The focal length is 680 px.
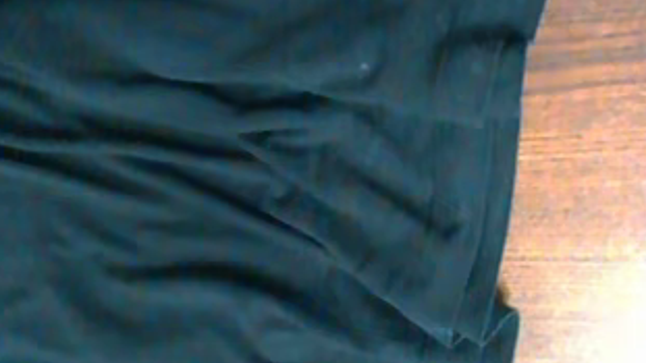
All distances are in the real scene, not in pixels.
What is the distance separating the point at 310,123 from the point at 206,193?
2.54 inches

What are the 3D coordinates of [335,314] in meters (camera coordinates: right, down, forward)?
(0.006, 0.065, 0.325)

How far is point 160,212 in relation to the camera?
34.3 centimetres

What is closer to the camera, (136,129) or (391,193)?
(391,193)

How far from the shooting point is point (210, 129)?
1.071 ft

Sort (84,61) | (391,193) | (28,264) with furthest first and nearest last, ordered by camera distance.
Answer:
(28,264)
(84,61)
(391,193)

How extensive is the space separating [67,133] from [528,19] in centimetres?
23.2

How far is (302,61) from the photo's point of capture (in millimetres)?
312

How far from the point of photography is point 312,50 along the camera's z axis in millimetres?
311

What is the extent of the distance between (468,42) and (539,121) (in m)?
0.045

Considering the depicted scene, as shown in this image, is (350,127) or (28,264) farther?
(28,264)

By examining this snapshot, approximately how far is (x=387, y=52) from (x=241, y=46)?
6.9cm

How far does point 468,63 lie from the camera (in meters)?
0.296

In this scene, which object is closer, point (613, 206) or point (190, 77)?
point (613, 206)

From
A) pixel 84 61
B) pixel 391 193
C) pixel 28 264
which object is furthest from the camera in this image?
pixel 28 264

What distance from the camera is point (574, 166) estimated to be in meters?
0.297

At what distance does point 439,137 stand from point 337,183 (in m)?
0.050

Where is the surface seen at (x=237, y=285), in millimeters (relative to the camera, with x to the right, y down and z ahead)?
(-43, 53, 336)

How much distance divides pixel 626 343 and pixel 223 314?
186mm

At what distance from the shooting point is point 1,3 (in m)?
0.350

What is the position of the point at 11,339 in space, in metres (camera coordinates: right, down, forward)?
(-0.184, 0.093, 0.378)

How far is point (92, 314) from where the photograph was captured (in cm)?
36.0

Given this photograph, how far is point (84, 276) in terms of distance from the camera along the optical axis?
1.181 ft
